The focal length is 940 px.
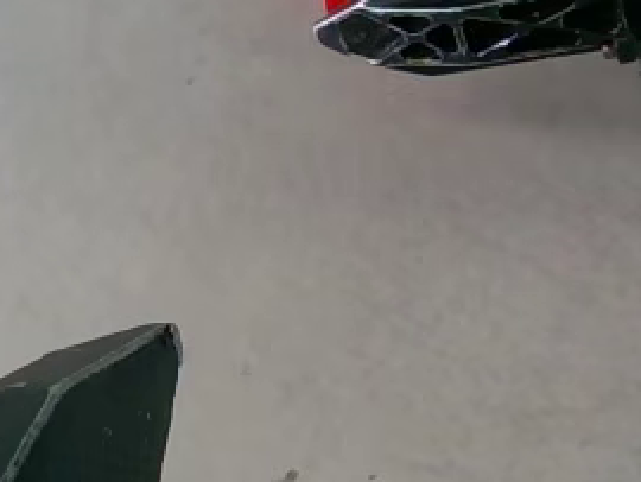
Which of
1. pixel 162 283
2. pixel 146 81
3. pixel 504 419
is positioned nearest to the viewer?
pixel 504 419

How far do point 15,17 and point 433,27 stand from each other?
150 millimetres

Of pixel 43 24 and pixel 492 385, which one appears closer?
pixel 492 385

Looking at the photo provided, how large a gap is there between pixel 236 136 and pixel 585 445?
0.415 feet

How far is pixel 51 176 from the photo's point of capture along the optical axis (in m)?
0.255

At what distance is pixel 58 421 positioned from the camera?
75mm

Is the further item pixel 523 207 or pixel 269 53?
pixel 269 53

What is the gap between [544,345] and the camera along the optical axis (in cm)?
19.8

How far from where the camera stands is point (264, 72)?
276 mm

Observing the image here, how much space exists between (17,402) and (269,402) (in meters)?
0.125

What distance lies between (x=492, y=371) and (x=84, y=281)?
0.099 m

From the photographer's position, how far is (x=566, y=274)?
0.210 metres

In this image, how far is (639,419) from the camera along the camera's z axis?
182mm

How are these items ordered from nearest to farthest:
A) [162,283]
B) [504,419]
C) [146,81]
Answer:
1. [504,419]
2. [162,283]
3. [146,81]

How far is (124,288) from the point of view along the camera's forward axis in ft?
0.735

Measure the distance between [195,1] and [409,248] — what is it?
128mm

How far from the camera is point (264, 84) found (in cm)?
27.1

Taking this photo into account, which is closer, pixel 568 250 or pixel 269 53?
pixel 568 250

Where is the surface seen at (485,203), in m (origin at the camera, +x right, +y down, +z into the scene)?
(0.041, -0.009, 0.228)

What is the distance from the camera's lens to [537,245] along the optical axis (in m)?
0.216

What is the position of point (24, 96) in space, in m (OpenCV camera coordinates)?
(-0.083, -0.041, 0.280)

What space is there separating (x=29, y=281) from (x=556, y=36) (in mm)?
138

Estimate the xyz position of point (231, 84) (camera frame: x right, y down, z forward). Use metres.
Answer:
(-0.024, -0.044, 0.273)
